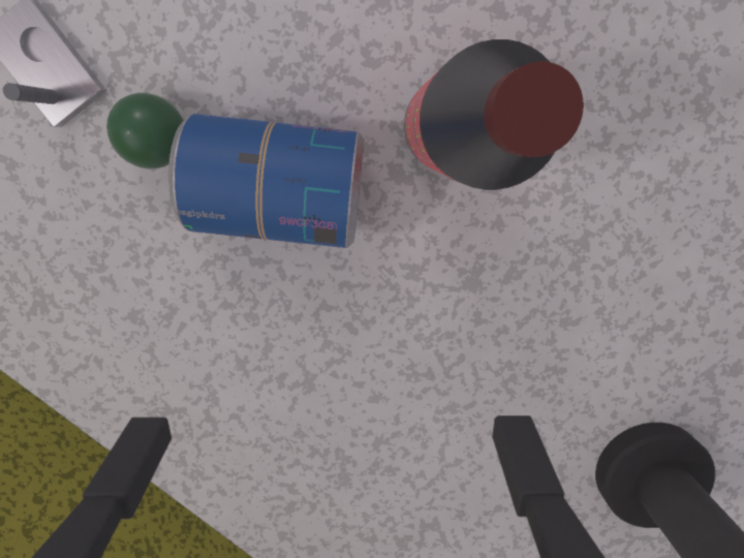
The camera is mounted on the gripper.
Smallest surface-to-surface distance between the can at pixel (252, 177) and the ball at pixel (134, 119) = 0.3 inches
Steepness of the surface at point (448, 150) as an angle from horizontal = 64 degrees
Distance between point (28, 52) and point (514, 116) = 13.2 inches
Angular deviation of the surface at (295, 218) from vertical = 64 degrees
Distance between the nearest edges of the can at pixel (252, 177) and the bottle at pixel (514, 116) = 1.1 inches
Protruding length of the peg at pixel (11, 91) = 1.5 inches
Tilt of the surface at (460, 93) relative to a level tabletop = 64 degrees
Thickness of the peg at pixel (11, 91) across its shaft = 0.4 inches
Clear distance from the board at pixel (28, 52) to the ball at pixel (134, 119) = 0.9 inches
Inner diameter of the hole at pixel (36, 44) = 0.8 inches
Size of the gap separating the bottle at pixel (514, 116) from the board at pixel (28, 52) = 8.0 inches
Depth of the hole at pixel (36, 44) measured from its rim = 0.2 inches
